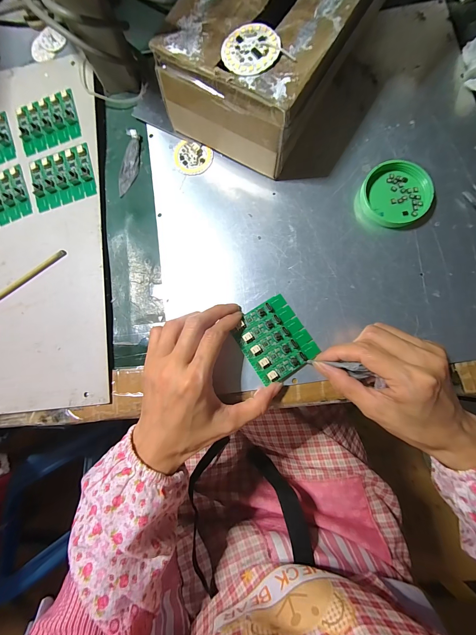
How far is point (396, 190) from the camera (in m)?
0.260
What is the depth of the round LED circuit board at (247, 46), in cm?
21.1
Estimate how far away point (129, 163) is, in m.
0.301
